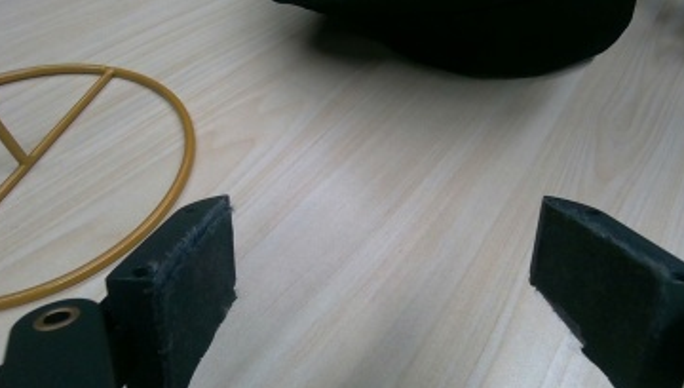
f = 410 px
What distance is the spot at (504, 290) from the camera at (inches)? 7.1
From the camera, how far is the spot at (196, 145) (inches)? 8.9
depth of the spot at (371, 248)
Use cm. 19.0
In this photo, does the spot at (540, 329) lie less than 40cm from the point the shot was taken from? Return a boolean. true
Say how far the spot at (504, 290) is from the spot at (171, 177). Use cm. 16.8
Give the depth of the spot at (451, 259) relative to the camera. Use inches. 7.4
